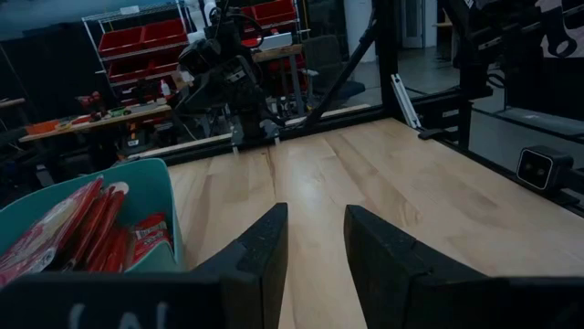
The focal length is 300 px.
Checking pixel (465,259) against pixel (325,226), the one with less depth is pixel (465,259).
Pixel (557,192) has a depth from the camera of 36.9 cm.
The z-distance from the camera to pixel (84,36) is 333.5 cm.
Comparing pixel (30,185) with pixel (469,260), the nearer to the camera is pixel (469,260).
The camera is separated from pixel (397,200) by 43.0 cm.
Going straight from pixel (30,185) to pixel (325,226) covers 336.0 cm.
